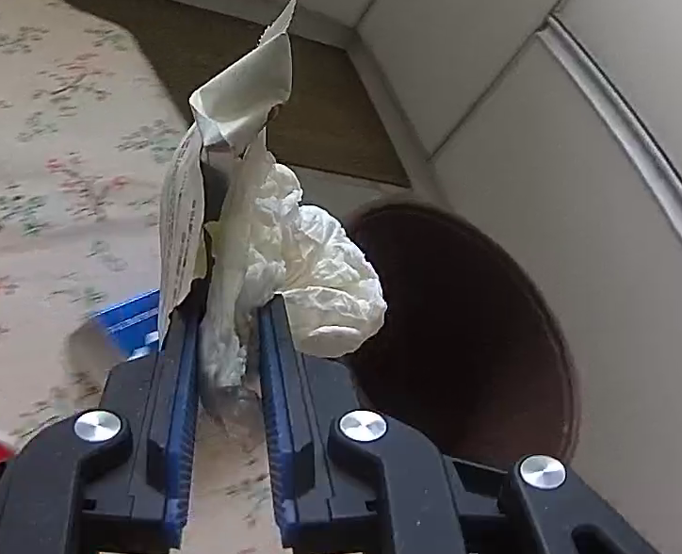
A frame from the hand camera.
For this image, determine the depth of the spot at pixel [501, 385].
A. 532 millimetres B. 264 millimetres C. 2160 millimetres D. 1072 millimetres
A.
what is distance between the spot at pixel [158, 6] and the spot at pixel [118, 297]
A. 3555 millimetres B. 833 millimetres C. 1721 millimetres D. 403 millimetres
B.
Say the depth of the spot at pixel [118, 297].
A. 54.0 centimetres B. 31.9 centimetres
B.
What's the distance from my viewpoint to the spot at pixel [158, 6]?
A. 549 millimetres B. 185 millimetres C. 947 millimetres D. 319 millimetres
C.
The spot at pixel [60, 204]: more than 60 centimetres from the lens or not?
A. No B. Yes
A.
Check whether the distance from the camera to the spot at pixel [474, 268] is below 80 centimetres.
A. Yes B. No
A.
